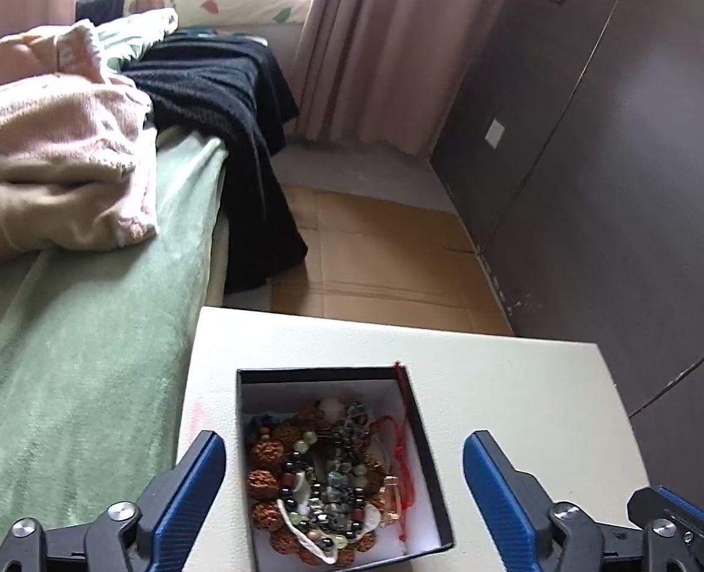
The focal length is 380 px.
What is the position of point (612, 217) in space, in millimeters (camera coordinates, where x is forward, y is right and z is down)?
(701, 595, -177)

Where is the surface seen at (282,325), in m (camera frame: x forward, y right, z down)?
(0.291, -0.055, 0.031)

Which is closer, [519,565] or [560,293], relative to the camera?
[519,565]

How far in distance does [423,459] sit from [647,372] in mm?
673

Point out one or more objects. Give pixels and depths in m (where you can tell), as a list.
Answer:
- pink blanket (17, 155)
- black box (428, 460): 0.186 m
- white table (535, 399): 0.305 m
- green cover (23, 368): 0.196 m
- black knit throw (230, 94): 0.567 m

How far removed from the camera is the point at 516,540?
66mm

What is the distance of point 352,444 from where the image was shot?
8.19 inches

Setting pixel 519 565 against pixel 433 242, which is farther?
pixel 433 242

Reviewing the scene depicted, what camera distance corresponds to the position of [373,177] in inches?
56.42

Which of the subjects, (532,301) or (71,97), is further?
(532,301)

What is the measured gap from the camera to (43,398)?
0.189 m

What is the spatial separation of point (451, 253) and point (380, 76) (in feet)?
2.475

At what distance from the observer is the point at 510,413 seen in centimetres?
28.8

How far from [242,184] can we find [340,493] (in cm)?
54.5

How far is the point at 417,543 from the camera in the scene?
7.06 inches

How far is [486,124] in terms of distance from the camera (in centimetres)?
123.8

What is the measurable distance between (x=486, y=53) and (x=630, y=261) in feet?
3.407

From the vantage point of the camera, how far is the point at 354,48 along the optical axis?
1199 millimetres
